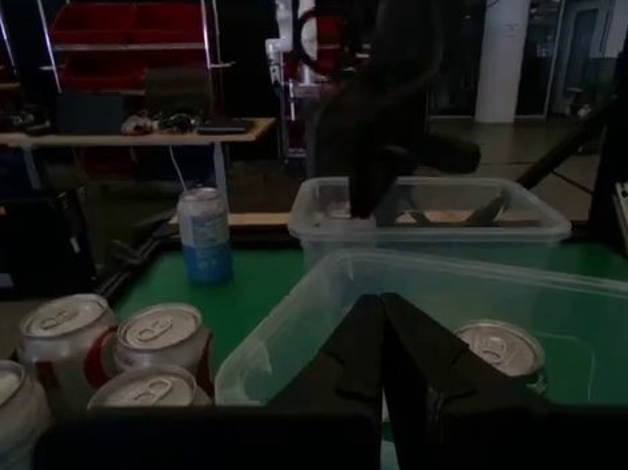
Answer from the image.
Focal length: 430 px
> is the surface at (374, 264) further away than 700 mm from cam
no
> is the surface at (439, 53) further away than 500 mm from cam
no
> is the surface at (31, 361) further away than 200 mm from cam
yes
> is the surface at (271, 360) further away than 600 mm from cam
no
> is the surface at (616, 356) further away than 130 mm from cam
yes
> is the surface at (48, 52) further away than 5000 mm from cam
no
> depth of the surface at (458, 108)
4972 mm
